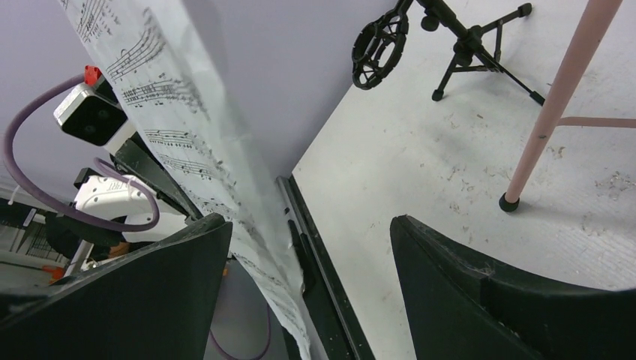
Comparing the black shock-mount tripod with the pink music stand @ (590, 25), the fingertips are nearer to the pink music stand.
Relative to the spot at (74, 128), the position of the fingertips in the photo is lower.
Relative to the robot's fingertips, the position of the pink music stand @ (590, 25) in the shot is higher.
